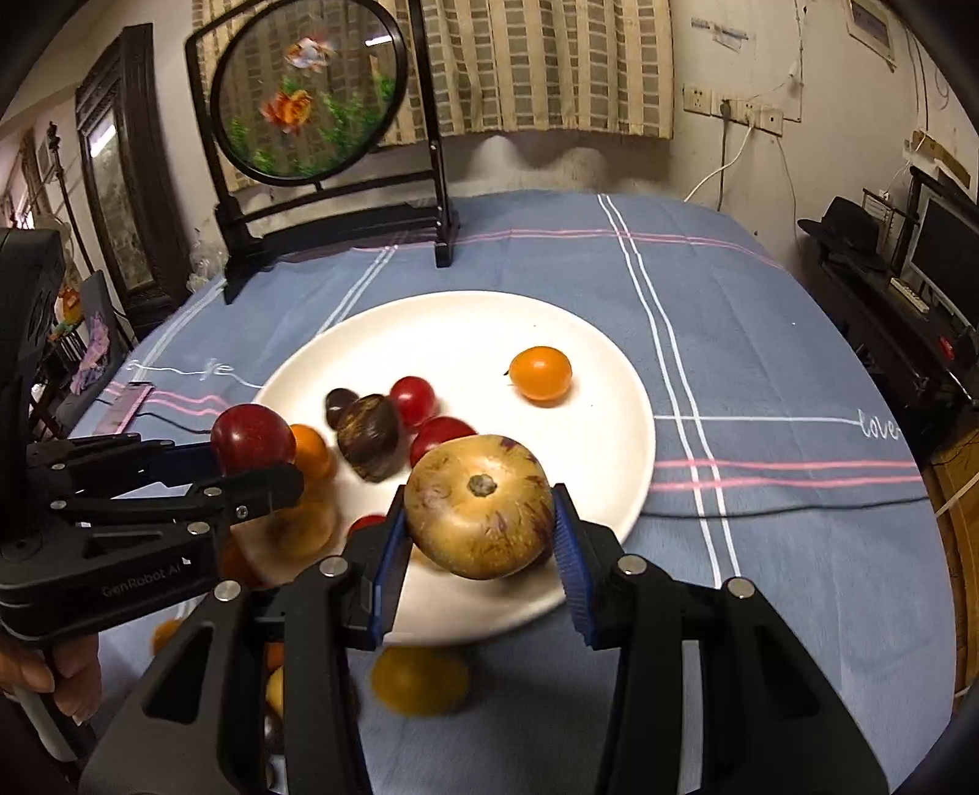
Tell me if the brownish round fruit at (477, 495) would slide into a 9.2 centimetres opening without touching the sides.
yes

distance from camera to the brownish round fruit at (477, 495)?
about 10.1 centimetres

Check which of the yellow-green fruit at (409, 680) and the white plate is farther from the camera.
the white plate

